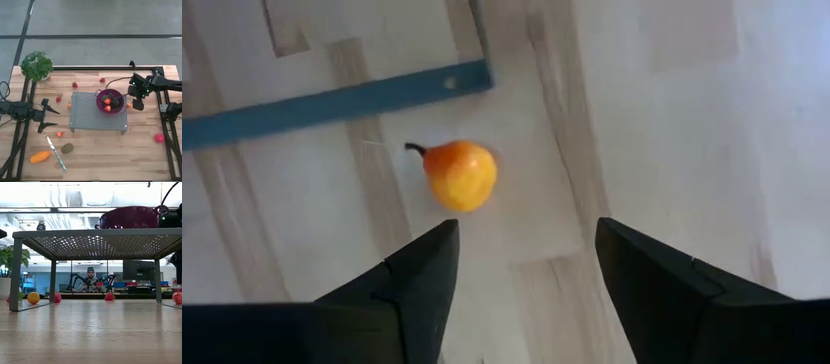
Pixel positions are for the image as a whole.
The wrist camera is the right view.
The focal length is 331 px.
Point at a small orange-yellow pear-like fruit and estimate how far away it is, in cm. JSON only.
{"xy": [459, 174], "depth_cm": 13.7}
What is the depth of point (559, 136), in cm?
16.2
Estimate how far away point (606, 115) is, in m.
0.161
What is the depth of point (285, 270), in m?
0.172
